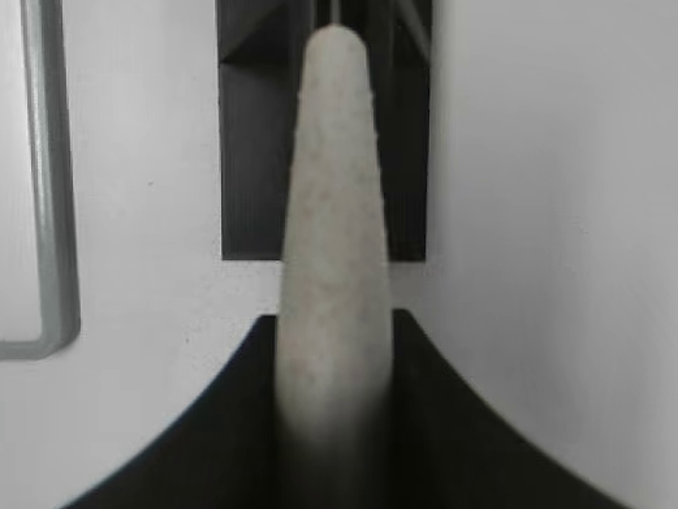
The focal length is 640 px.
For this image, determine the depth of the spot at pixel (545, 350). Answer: 0.260 m
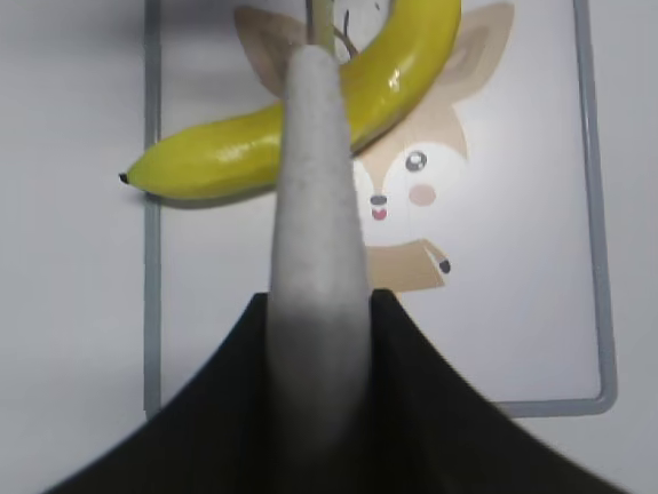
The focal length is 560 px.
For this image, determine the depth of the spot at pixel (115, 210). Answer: 0.276 m
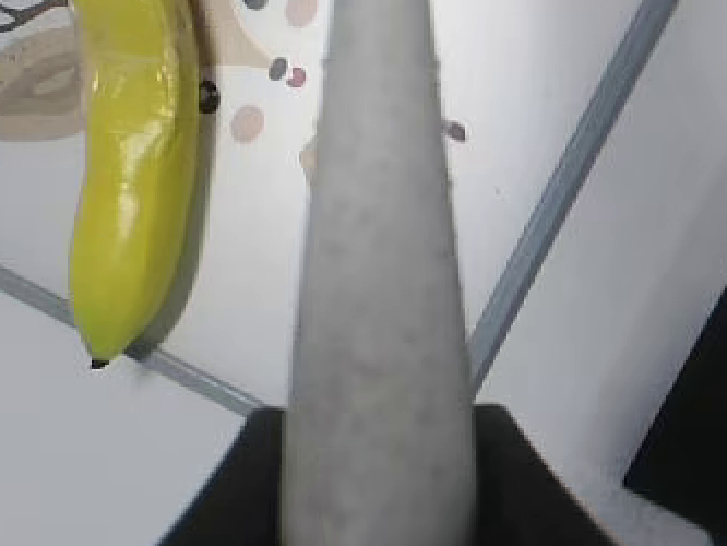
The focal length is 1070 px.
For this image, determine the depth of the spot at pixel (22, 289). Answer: 0.392 m
